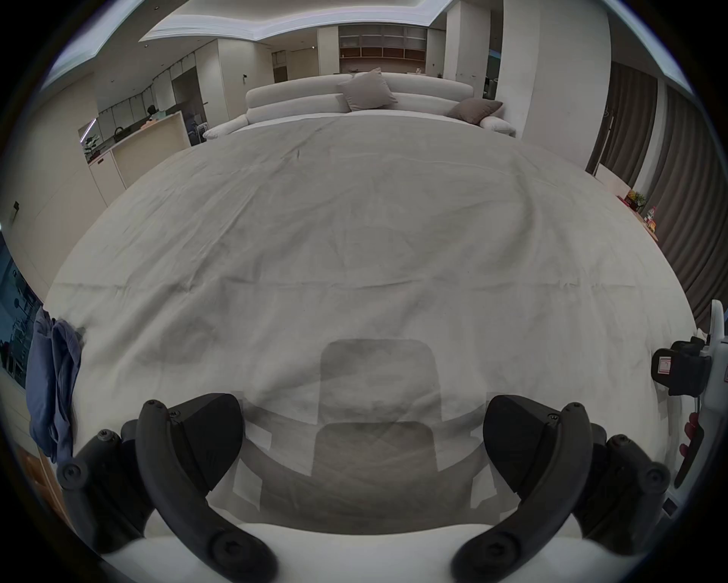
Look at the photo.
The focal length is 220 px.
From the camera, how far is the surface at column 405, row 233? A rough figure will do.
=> The camera is 5 in from the surface at column 405, row 233.
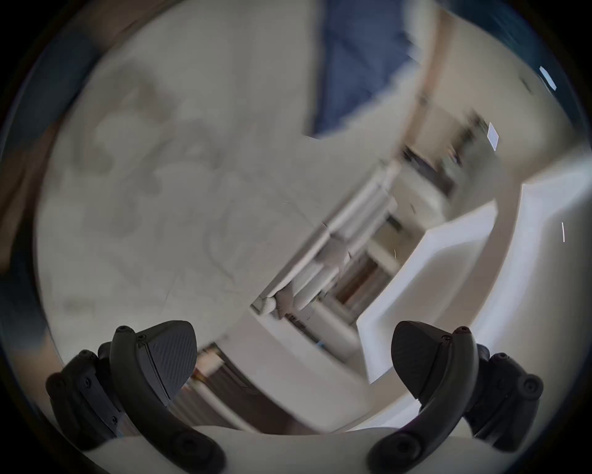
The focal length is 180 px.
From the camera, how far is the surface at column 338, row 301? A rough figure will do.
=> The camera is 226 in from the surface at column 338, row 301.
